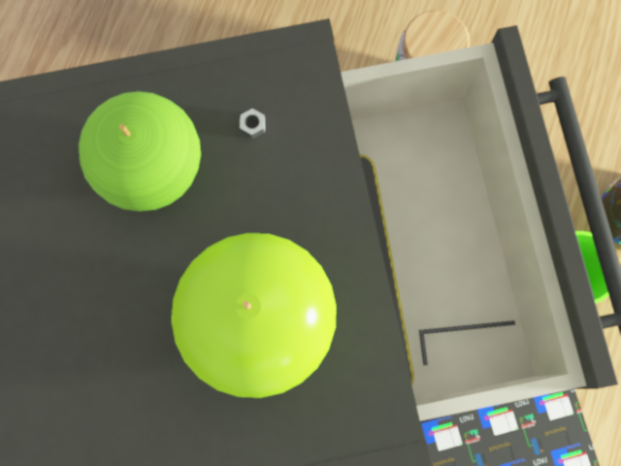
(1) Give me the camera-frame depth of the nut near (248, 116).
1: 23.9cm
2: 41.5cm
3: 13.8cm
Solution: 2
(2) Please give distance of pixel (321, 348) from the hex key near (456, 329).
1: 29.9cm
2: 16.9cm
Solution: 2
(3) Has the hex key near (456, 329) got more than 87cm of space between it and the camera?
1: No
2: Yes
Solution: 1
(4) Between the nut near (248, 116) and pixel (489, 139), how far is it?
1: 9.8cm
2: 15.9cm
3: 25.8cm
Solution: 2
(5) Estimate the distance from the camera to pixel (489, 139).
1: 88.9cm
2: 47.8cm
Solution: 2
